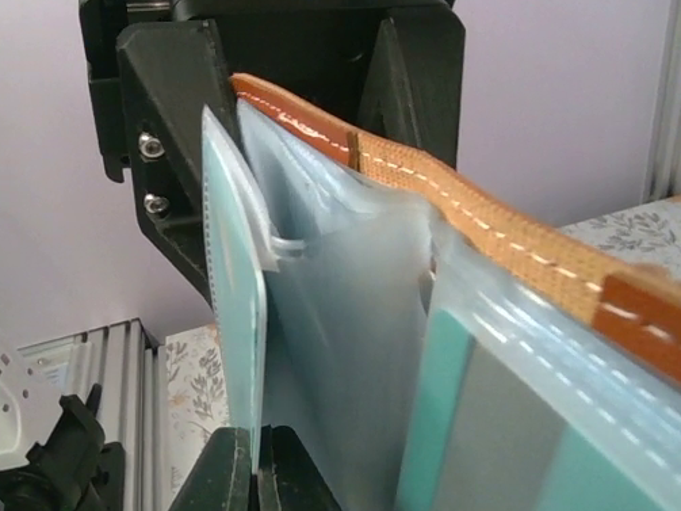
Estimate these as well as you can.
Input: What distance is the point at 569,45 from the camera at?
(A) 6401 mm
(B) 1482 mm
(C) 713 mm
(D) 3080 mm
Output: C
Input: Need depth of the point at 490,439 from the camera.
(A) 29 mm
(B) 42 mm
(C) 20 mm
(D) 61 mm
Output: D
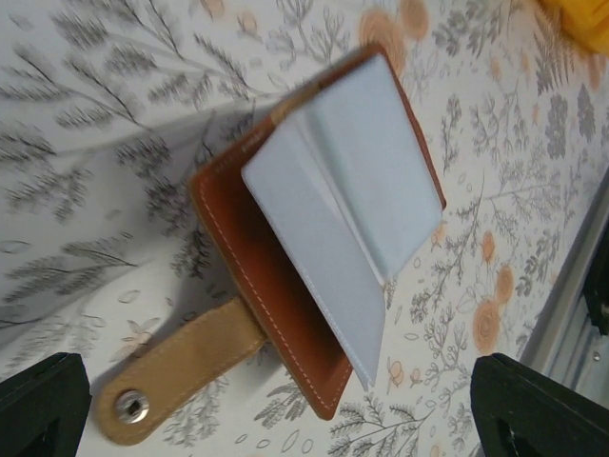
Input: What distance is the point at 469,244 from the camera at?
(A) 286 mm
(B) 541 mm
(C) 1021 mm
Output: A
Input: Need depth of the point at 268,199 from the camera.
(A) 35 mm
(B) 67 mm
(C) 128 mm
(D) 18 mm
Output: C
